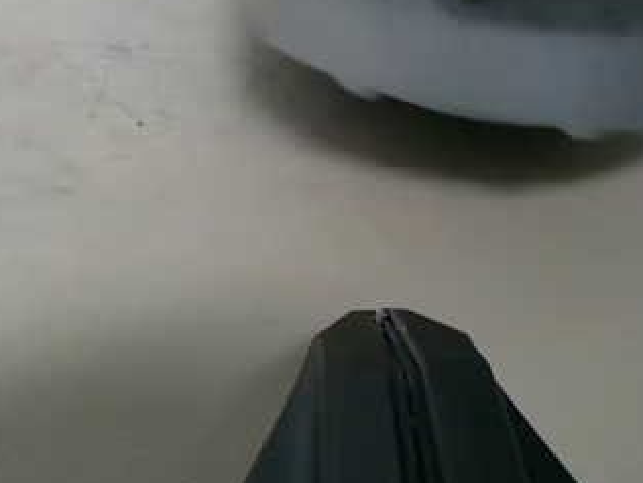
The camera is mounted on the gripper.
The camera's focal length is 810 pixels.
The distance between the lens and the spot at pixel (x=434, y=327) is 8.9 centimeters.
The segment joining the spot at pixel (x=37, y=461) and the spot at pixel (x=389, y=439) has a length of 5.3 centimeters.
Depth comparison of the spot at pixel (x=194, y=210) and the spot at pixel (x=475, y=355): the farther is the spot at pixel (x=194, y=210).
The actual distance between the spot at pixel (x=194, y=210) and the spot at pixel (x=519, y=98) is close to 5.8 centimeters.
